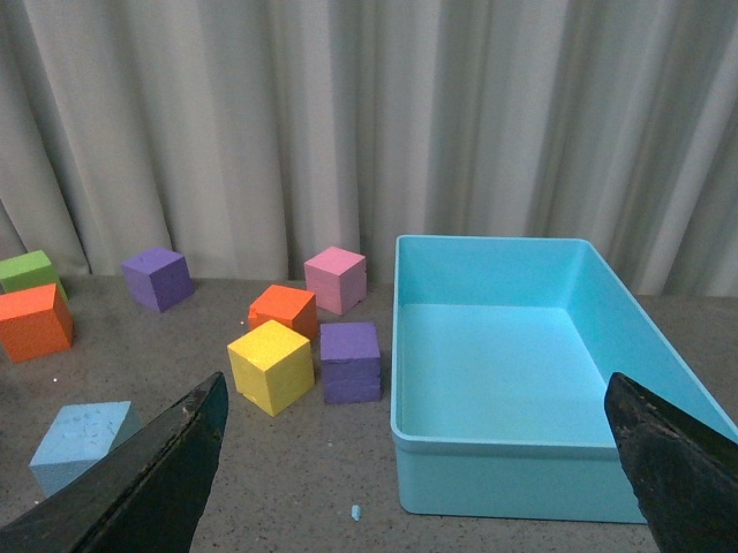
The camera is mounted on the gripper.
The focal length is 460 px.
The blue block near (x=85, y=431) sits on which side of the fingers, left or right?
left
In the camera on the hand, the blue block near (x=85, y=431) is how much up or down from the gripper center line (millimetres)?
221 millimeters down
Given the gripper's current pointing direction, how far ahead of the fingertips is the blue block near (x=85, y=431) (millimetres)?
about 183 millimeters
